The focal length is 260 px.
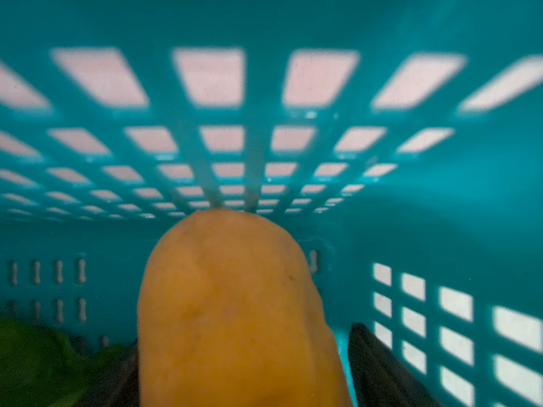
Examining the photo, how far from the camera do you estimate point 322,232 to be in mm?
116

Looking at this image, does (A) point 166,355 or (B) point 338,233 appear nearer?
(A) point 166,355

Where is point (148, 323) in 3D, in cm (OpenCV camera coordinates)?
(-3.0, 2.7, 6.2)

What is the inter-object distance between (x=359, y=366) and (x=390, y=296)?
0.081 feet

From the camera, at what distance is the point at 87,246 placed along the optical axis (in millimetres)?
103

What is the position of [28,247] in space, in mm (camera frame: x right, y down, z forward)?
(-101, 17, 100)

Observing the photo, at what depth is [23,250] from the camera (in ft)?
0.328

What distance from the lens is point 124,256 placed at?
10.5 cm

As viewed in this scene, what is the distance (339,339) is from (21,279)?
137 millimetres

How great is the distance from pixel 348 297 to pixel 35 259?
0.134 metres

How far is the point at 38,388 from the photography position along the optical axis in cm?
9.2

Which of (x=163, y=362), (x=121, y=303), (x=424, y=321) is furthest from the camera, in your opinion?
(x=121, y=303)

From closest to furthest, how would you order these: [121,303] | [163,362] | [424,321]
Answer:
[163,362] → [424,321] → [121,303]

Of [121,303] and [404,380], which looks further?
[121,303]

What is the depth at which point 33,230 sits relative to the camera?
10.0cm

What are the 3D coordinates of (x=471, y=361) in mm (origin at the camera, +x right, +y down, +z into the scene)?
(50, 37, 70)

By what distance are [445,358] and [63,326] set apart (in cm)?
13.8

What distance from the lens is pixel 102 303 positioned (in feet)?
0.344

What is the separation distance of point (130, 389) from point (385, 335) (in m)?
0.085

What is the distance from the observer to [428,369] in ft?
0.269

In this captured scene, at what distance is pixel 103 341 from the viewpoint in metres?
0.106

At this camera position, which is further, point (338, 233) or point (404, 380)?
point (338, 233)
